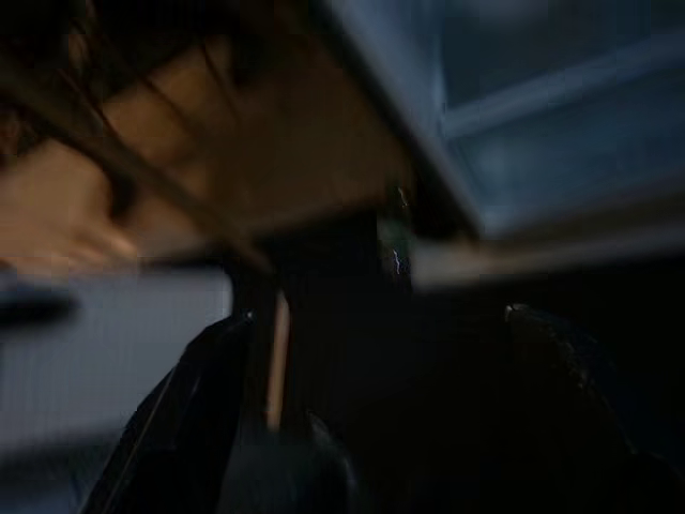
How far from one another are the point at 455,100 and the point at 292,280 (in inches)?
20.29

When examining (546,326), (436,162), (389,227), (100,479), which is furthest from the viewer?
(389,227)

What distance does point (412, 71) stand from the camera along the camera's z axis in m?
0.518

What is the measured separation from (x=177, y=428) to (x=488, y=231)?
708 mm

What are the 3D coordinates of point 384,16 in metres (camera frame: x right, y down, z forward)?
(0.048, -0.265, 0.488)

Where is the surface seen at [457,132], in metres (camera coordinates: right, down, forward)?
(0.150, -0.156, 0.565)

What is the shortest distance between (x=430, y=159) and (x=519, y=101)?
126 mm

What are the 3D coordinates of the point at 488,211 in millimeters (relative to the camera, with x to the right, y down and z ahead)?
(235, -65, 696)

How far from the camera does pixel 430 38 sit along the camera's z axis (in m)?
0.538

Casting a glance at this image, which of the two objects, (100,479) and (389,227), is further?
(389,227)

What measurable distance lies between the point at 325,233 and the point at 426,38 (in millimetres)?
459

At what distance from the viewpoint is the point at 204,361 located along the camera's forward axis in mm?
82

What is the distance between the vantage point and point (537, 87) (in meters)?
0.515

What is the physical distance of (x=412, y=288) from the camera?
0.772m

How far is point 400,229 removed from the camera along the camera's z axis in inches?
30.67

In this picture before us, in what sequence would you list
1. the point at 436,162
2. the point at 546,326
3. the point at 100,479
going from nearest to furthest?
the point at 100,479 < the point at 546,326 < the point at 436,162

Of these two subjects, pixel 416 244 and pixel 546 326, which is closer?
pixel 546 326

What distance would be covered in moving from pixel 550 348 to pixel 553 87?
518 mm

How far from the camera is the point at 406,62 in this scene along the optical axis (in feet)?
1.671

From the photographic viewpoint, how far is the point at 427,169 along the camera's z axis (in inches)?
22.15

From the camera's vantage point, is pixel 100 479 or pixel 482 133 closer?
pixel 100 479

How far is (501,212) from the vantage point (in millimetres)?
693

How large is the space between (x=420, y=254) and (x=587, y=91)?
1.201ft
